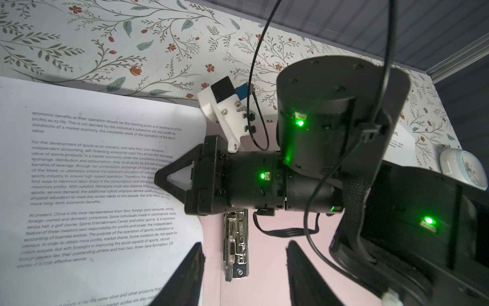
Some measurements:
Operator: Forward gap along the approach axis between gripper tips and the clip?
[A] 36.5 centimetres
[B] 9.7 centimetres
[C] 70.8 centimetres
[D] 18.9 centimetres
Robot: [B] 9.7 centimetres
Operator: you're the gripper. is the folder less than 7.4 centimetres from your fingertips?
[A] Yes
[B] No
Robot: [B] No
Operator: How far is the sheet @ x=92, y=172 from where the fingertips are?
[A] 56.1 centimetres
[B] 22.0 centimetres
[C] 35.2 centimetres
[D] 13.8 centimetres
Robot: [B] 22.0 centimetres
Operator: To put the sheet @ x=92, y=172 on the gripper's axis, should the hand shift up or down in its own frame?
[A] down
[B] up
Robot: [A] down
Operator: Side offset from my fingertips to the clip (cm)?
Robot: 1.0 centimetres left
